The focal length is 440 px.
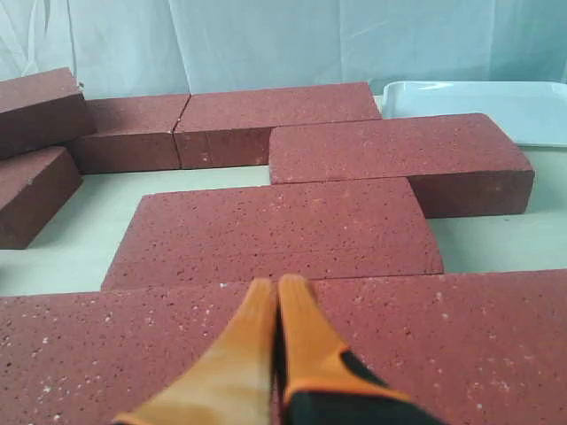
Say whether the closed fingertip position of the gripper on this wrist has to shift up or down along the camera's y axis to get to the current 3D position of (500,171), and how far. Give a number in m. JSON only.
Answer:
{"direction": "up", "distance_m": 0.052}

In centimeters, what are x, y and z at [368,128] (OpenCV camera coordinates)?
(9.2, -6.9, 46.6)

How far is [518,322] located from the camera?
24.8cm

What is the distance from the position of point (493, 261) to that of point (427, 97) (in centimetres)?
34.2

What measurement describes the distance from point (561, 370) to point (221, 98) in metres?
0.464

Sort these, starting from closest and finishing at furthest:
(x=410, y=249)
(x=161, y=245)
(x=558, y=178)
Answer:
(x=410, y=249)
(x=161, y=245)
(x=558, y=178)

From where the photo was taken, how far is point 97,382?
0.237 m

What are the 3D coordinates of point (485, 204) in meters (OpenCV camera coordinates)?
(0.187, 0.009, 0.403)

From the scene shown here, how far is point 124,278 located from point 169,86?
1.560ft

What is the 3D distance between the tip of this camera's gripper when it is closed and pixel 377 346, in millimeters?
143

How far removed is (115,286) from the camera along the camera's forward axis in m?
0.301

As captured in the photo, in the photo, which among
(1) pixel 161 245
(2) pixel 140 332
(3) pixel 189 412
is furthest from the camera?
(1) pixel 161 245

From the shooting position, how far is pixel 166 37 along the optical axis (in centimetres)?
67.0

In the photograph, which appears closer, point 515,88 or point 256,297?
point 256,297

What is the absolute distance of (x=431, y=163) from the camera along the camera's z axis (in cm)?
40.1

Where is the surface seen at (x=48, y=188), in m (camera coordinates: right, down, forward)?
(-0.243, -0.006, 0.457)

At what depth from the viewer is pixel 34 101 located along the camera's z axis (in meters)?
0.473

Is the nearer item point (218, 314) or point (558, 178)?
point (218, 314)

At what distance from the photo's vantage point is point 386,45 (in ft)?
2.158

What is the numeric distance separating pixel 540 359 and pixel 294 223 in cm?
18.0

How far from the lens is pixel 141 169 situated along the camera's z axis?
0.525 m

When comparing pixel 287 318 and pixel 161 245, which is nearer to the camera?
pixel 287 318

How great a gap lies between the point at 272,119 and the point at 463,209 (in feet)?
0.750

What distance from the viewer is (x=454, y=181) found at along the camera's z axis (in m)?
0.390

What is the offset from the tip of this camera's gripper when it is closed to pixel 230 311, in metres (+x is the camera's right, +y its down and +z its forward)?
(-0.031, 0.040, 0.147)

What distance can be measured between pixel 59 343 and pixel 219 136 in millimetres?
288

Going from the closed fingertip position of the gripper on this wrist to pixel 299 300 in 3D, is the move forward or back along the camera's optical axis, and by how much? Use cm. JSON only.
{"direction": "back", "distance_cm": 2.1}
